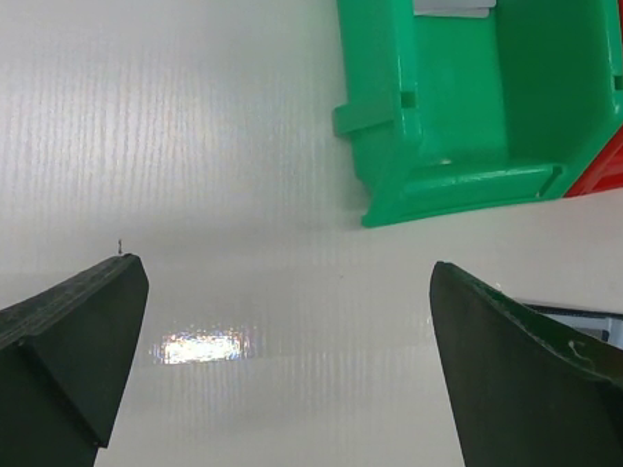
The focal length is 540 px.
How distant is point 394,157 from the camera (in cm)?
23.2

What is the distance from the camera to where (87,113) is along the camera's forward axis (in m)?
0.25

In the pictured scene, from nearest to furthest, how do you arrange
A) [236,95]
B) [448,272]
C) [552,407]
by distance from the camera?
[552,407] → [448,272] → [236,95]

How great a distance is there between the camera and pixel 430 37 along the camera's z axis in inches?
11.94

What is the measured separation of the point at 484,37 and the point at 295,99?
0.12 m

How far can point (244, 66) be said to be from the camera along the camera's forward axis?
27.4 cm

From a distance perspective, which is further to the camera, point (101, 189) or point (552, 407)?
point (101, 189)

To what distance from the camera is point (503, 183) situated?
0.924 ft

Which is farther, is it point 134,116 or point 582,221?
point 582,221

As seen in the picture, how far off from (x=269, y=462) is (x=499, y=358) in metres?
0.23

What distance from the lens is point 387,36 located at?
0.22 meters

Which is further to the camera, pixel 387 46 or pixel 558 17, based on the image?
pixel 558 17

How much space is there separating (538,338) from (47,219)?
0.756 ft

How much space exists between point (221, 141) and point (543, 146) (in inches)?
6.91

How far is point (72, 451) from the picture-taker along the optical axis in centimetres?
10.6

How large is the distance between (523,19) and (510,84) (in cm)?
3.6

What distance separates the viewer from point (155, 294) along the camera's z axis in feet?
0.88

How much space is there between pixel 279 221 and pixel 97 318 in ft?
0.57

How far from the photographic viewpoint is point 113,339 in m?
0.13

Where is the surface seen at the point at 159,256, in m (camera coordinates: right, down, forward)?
(-0.076, 0.012, 0.269)

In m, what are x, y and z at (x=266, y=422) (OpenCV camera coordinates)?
(-0.024, 0.101, 0.292)

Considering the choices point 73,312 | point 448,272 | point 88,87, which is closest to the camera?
point 73,312

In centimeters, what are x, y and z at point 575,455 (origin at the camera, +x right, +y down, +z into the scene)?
(3.4, 2.8, 7.0)
